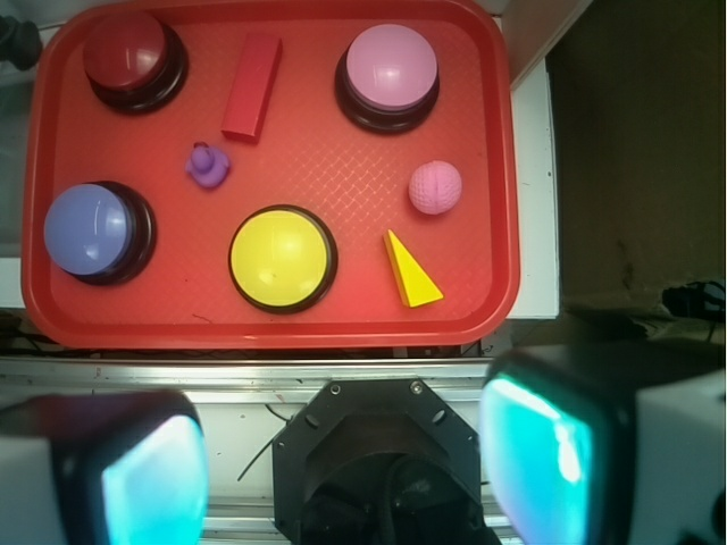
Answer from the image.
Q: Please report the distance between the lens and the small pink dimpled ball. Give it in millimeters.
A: Roughly 276 mm
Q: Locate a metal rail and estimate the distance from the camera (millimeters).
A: (260, 374), 301 mm
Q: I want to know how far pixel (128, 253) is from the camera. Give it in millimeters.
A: Roughly 283 mm
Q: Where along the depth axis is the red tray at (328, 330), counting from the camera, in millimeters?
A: Roughly 299 mm
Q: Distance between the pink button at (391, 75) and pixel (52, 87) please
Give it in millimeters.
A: Roughly 294 mm
